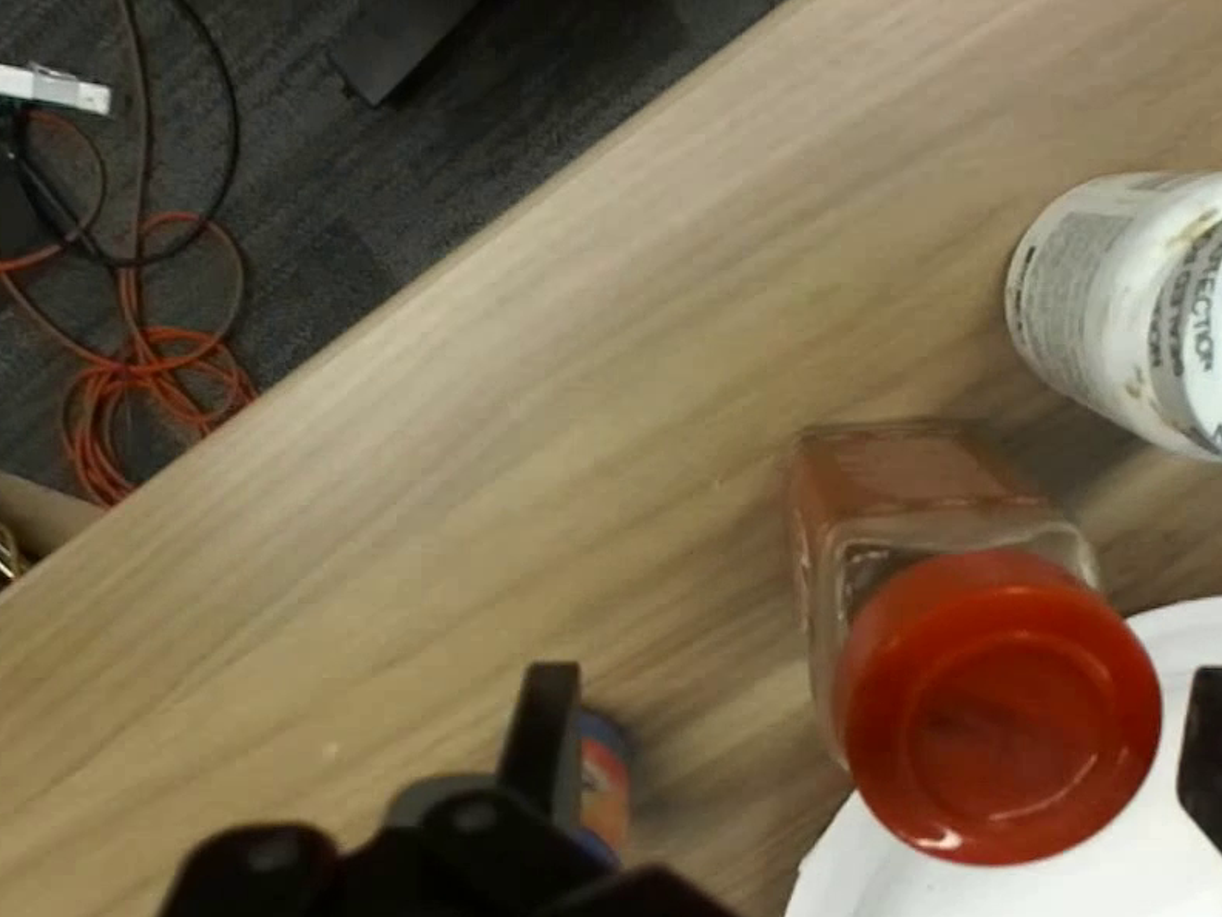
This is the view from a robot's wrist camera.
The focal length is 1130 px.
Question: open gripper how much for the red lid at pixel (994, 686)? Answer in a sentence.
Answer: The real-world width of the red lid at pixel (994, 686) is close to 44 millimeters.

Question: What's the depth to the red lid at pixel (994, 686)? Answer in a sentence.
Answer: The red lid at pixel (994, 686) has a depth from the camera of 152 millimeters.

